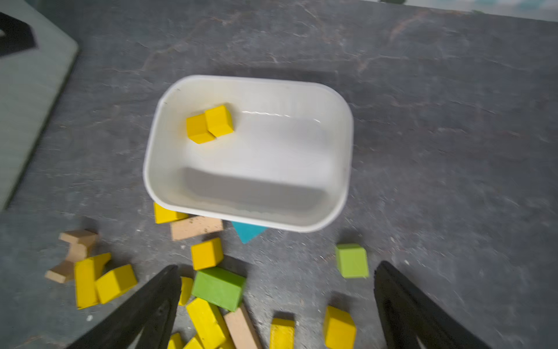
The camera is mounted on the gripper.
Direction in the image for moving the blue triangle block at pixel column 247, row 230 to the green block at pixel column 218, row 285? Pick up or down.
(A) down
(B) up
(A) down
What direction should the gripper shift laterally to get closer to the white tray at pixel column 268, row 176?
(A) right
(B) left
(B) left
Quick check: is the hand left or right of the blue triangle block at pixel column 247, row 230 in the frame?
(A) left
(B) right
(B) right
Is my hand over to the right of the green block at pixel column 218, row 285?
(A) Yes
(B) No
(A) Yes
is the yellow cube at pixel column 206, row 251 close enough for the fingertips if they can only reach 20 inches?
(A) Yes
(B) No
(A) Yes
